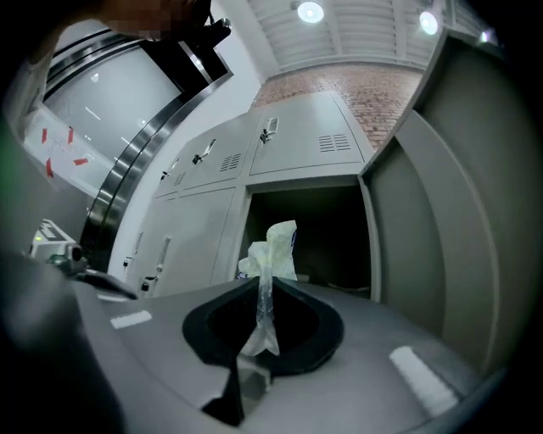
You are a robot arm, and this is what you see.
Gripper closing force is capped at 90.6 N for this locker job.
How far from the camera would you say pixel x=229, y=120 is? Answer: 22 in
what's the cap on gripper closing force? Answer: 90.6 N
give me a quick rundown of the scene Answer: Wide fisheye view of a bank of grey metal lockers, with one door open on the right and a dark empty-looking compartment behind it. A crumpled, pale, plastic-looking item is held up in front of the opening, near the black gripper part. There's a brick wall and a white ceiling with round lights above, and a shiny metal-edged frame on the left.
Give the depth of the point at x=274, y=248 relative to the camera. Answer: 4 in
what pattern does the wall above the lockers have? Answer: reddish-brown brickwork
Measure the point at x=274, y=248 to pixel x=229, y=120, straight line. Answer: 28 in
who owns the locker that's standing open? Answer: can't tell from the photo
